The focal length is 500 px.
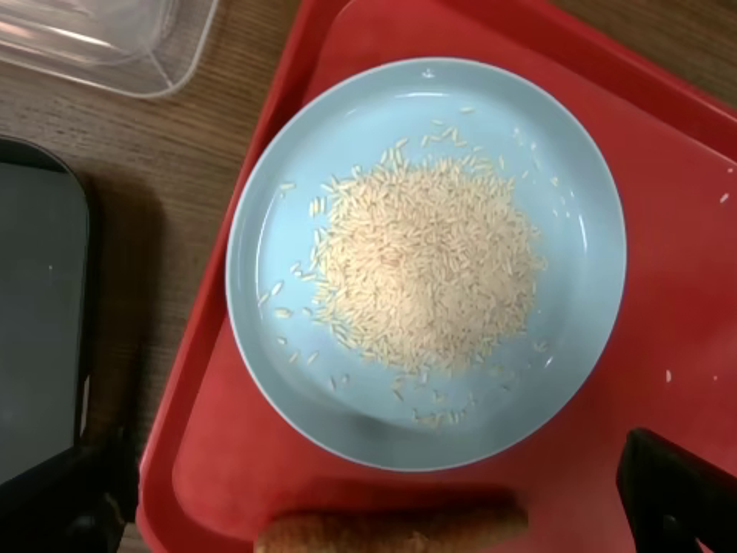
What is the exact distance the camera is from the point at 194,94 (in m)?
0.207

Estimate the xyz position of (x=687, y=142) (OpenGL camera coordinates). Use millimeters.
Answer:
(165, 70, -252)

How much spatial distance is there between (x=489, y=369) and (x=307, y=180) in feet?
0.419

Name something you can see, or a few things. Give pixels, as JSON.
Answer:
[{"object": "carrot stick", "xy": [396, 532]}]

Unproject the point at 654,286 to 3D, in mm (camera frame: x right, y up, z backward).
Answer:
(155, -5, -264)

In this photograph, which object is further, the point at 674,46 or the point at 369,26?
the point at 674,46

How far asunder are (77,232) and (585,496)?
0.293 m

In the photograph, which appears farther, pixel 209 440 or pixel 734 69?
pixel 734 69

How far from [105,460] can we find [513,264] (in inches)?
7.74

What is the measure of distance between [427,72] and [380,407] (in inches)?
6.04

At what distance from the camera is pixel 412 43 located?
8.58 inches

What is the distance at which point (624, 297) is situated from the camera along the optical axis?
261mm

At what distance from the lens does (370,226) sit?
0.223 metres

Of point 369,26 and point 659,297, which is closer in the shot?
point 369,26

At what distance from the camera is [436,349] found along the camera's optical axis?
24.0 centimetres

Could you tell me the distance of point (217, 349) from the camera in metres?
0.225

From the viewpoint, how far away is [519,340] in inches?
9.79

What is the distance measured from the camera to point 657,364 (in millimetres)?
274
